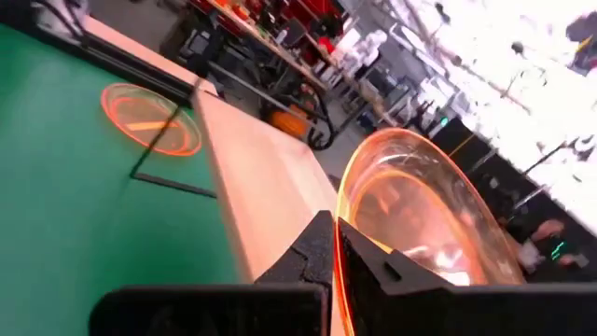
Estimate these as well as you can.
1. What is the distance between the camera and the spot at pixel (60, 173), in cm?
Estimated at 31.0 centimetres.
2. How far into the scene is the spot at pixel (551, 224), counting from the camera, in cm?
I'd estimate 269.4 centimetres.
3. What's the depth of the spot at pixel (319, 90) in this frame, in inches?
It's 134.1 inches away.
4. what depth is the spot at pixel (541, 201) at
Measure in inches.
Approximately 110.9 inches.
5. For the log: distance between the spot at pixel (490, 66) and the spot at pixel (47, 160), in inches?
Estimated: 185.5 inches.
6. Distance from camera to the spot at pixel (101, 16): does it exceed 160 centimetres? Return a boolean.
True
